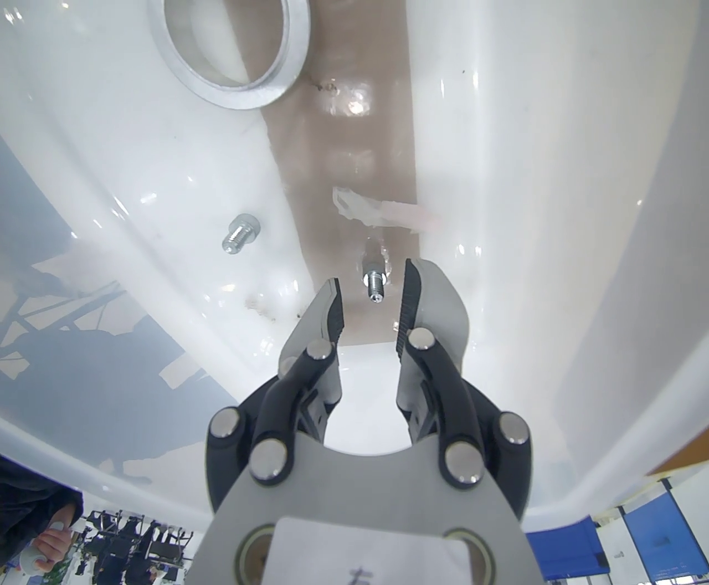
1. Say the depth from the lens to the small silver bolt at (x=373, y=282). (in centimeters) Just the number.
13.6
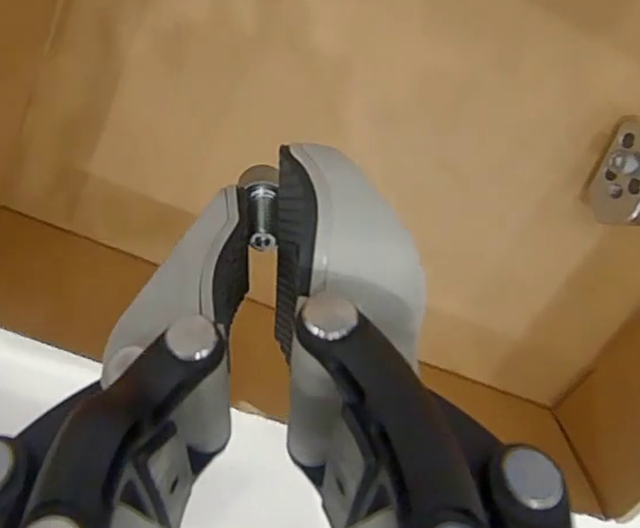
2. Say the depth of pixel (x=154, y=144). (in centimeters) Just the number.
21.7
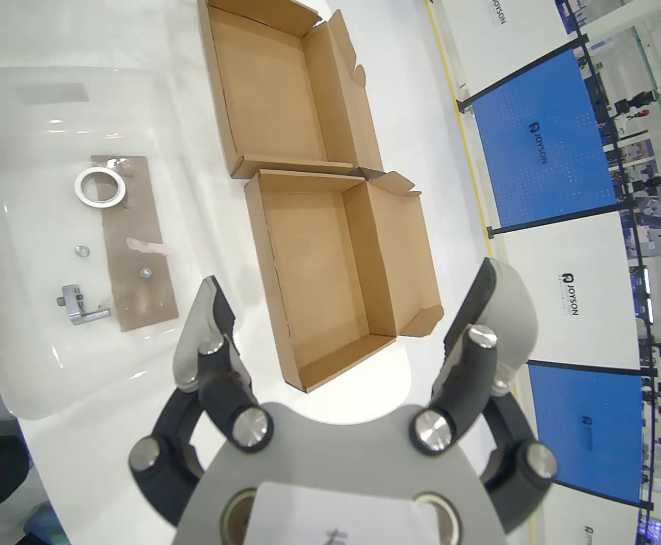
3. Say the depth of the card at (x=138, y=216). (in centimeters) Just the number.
29.4
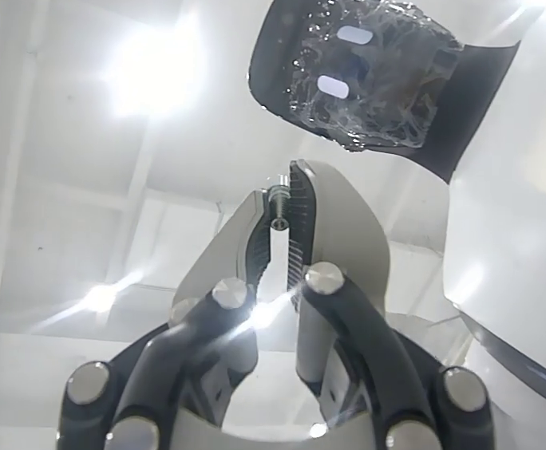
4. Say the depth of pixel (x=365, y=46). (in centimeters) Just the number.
32.8
